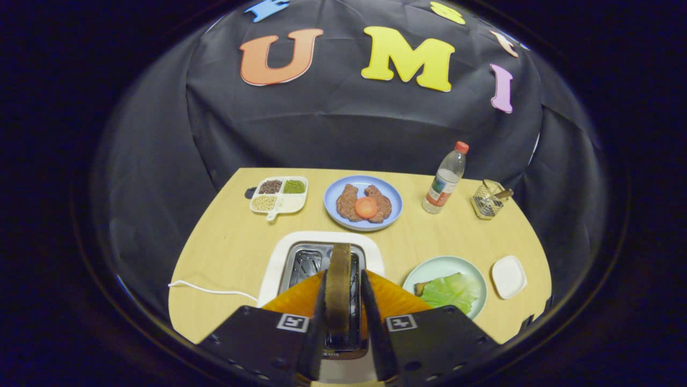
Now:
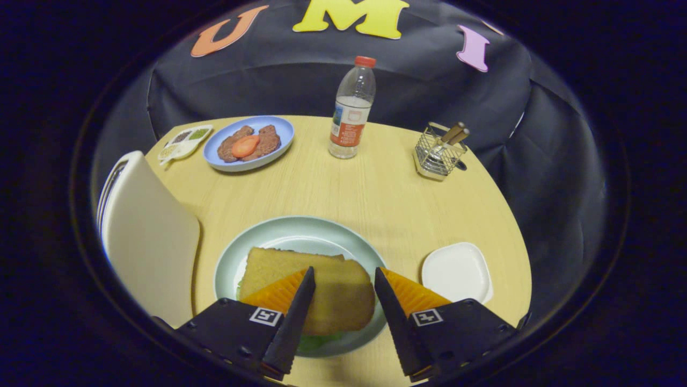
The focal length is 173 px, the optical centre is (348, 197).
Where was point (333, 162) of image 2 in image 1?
[430, 217]
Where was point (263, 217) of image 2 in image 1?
[407, 263]
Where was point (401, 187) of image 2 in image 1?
[471, 229]
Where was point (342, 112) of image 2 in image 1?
[444, 185]
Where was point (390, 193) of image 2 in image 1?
[467, 234]
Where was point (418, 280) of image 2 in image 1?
[489, 282]
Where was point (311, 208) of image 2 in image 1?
[432, 251]
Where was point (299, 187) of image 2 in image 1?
[420, 239]
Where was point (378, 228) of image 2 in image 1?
[467, 257]
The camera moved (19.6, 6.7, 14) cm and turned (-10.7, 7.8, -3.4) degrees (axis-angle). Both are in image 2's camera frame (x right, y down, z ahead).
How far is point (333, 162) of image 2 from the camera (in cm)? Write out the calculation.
Match in image 1: (430, 217)
Lens distortion: too large to triangulate
Depth by eye ≈ 33.4 cm
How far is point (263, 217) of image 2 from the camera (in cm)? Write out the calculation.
Match in image 1: (407, 263)
Lens distortion: too large to triangulate
Depth by eye ≈ 23.3 cm
